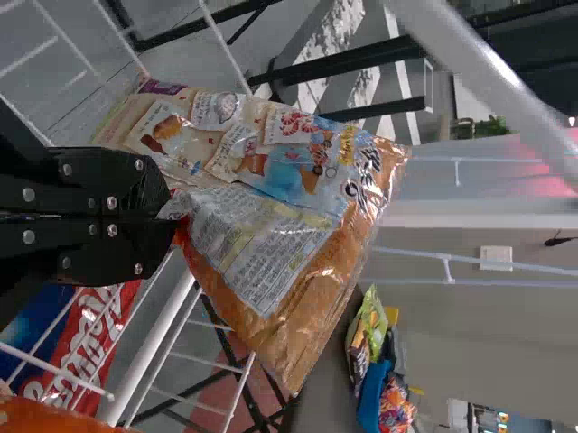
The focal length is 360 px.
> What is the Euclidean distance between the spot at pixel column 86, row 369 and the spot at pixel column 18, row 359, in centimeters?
I'd say 4.2 cm.
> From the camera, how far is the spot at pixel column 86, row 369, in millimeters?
Somewhere near 251 mm.
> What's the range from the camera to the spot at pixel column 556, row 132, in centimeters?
Maybe 19.1 cm.
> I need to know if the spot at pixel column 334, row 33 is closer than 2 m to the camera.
no
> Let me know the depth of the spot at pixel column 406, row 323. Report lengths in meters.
Depth: 1.469 m.
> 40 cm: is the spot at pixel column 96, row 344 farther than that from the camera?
no
